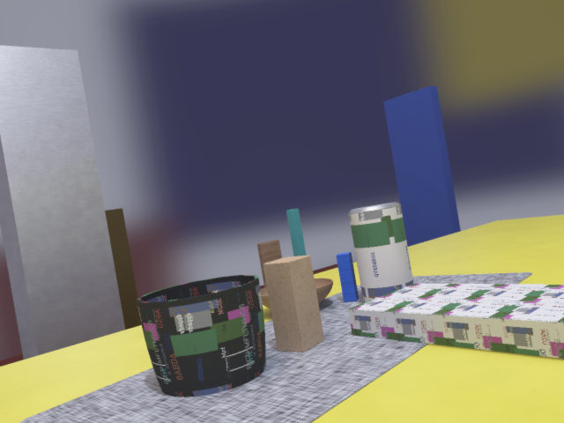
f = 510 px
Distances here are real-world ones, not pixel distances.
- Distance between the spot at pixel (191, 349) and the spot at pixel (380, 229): 298 mm
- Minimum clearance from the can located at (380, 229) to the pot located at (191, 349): 191 mm
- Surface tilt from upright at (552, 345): 0 deg
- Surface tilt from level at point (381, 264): 90 deg
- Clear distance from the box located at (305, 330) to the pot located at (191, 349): 19 mm
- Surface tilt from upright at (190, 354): 6 deg
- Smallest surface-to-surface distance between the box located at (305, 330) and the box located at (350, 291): 165 mm
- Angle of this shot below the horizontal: 0 deg
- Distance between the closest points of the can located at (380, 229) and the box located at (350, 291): 14 mm
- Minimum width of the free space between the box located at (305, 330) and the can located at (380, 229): 135 mm
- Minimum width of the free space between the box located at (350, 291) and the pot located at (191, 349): 215 mm
